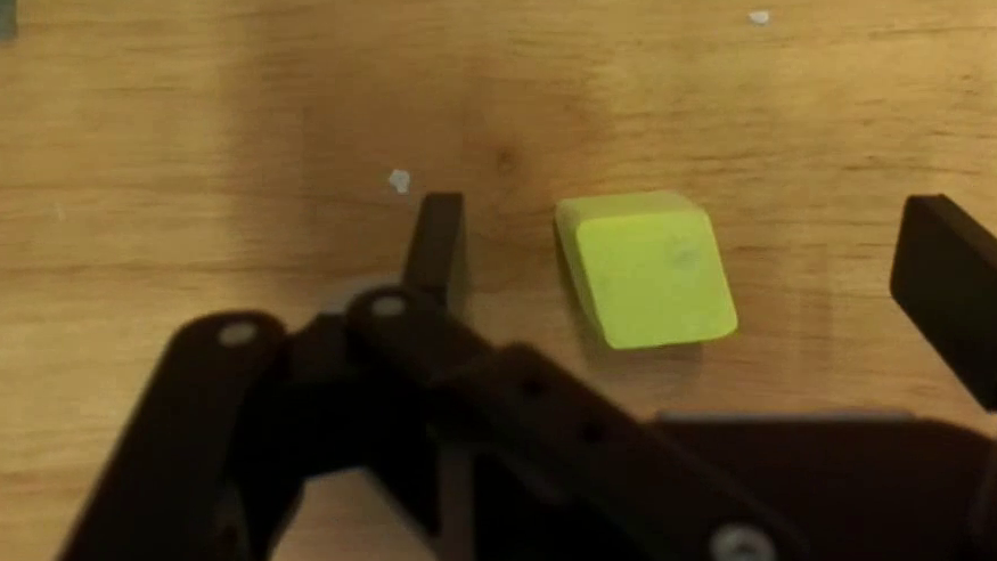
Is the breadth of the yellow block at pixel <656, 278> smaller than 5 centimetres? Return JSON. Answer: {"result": true}
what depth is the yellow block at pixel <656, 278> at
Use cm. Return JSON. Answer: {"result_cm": 19.6}
